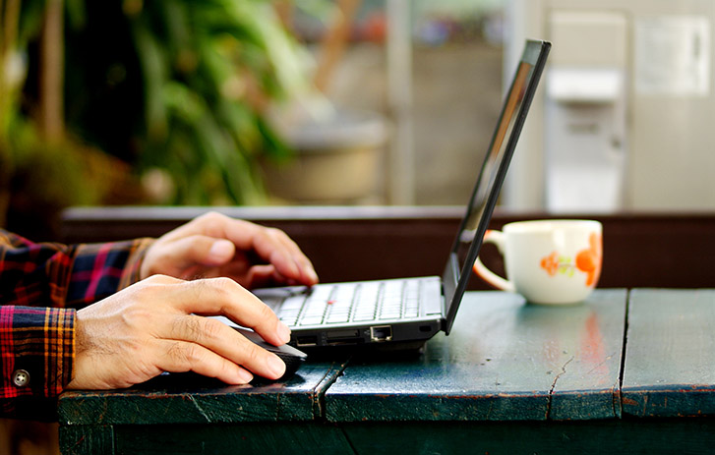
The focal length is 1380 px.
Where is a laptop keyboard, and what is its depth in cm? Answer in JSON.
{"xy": [360, 303], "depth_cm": 96.4}
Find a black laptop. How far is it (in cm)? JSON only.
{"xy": [422, 294], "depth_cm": 99.0}
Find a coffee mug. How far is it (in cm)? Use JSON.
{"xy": [547, 259], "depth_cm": 103.7}
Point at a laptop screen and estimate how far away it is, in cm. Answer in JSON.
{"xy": [492, 176], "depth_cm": 101.6}
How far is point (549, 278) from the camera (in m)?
1.036
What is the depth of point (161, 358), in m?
0.836
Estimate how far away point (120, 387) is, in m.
0.844
